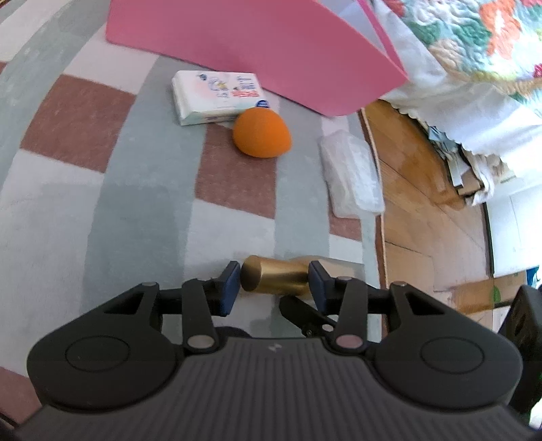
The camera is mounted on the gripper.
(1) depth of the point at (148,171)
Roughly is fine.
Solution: 15 cm
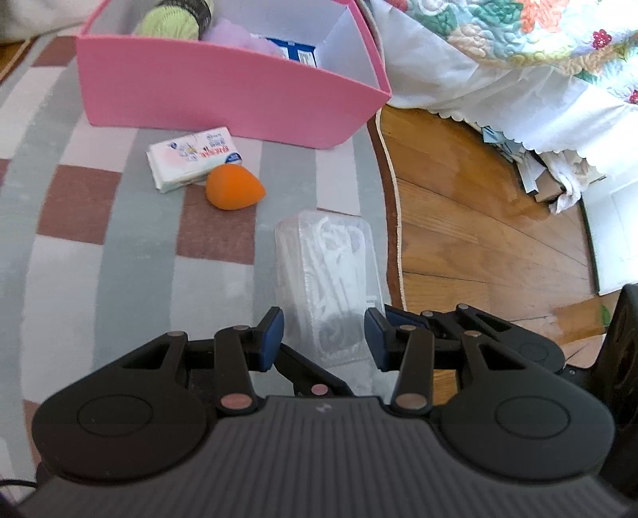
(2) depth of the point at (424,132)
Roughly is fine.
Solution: 48 cm
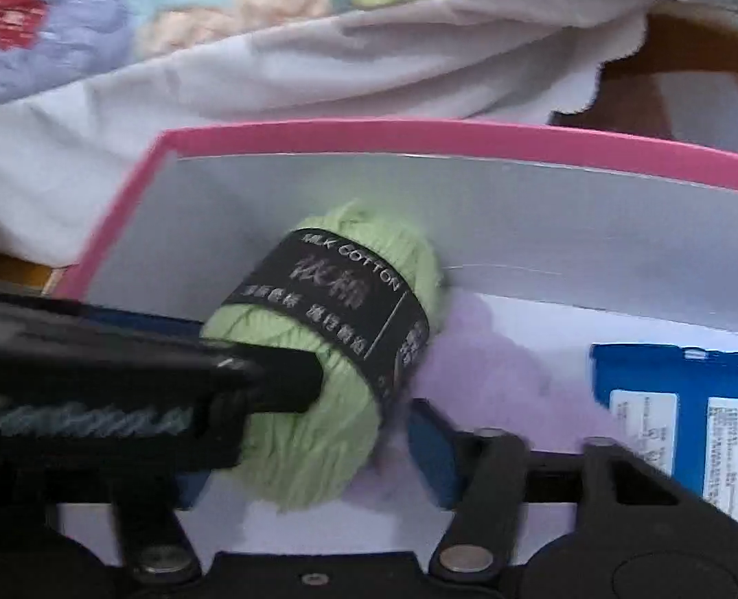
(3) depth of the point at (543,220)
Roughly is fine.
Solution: 17 cm
